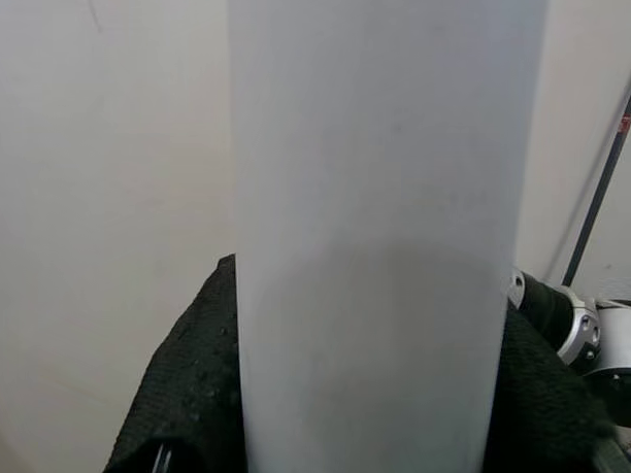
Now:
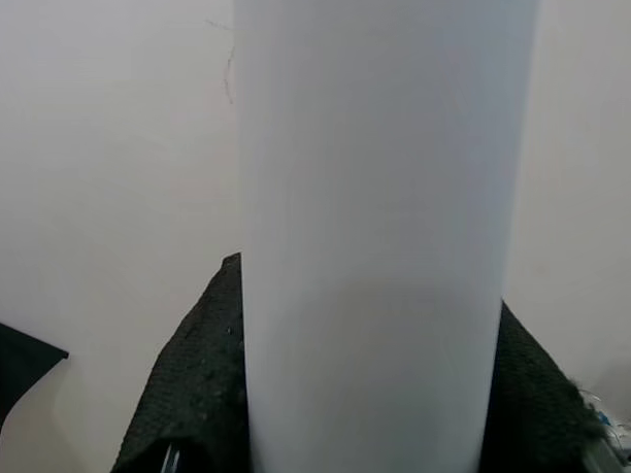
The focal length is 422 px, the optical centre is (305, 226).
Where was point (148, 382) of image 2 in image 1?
on the gripper
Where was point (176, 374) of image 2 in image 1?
on the gripper
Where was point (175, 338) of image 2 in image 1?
on the gripper
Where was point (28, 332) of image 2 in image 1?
out of view
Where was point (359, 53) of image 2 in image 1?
out of view
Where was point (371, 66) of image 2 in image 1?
out of view
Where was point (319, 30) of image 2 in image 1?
out of view
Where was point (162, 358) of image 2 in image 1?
on the gripper
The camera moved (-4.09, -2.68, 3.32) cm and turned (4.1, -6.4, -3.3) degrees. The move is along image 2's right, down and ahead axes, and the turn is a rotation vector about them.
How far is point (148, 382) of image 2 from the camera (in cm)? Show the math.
In image 1: it moves with the camera, so can't triangulate
Estimated depth: about 6.0 cm
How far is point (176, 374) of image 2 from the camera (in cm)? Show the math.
In image 1: it moves with the camera, so can't triangulate
Estimated depth: about 5.9 cm
